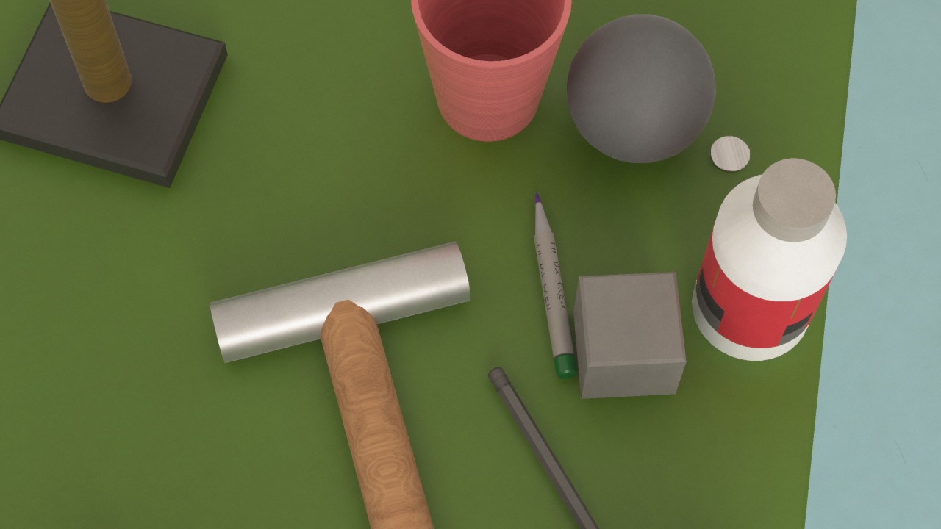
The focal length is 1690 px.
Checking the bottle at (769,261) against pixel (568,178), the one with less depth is the bottle at (769,261).
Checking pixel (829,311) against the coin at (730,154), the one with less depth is the coin at (730,154).
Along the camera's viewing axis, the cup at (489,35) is 78.8 cm out.
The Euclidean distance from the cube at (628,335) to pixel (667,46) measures 12.9 cm.
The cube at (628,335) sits 70.0 cm from the camera.
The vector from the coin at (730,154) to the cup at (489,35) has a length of 12.5 cm.
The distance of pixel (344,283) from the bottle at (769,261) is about 18.2 cm.
